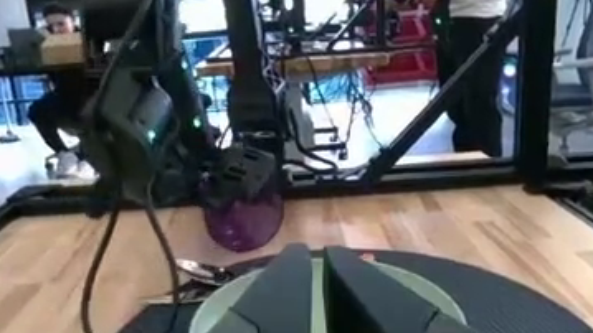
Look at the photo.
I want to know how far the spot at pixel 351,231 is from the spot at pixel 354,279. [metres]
It's about 0.547 m.

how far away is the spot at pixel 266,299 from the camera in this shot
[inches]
It's about 3.0 in away.

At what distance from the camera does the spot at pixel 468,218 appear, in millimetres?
It's about 640 mm away.

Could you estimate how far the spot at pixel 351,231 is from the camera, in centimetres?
Looks like 62.8 cm.

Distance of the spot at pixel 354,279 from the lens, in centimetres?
Roughly 8.7 cm from the viewpoint.

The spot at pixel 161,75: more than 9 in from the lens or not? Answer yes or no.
Yes

